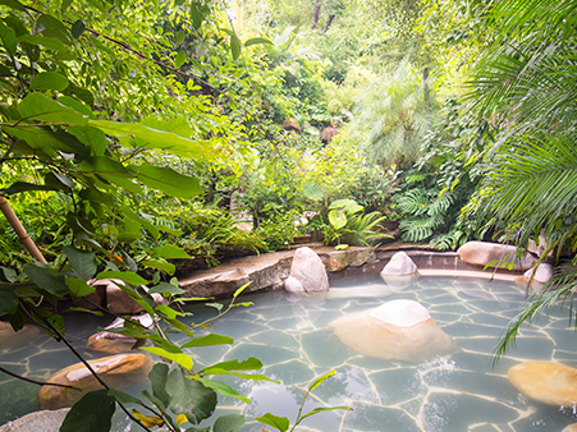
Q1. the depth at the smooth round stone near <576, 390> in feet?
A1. Around 9.1 feet.

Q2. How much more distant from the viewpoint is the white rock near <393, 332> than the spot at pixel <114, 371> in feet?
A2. Around 2.8 feet, I think.

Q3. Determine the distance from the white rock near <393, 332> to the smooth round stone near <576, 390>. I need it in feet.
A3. Best guess: 4.4 feet.

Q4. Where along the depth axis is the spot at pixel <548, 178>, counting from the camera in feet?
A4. I'd estimate 6.2 feet.

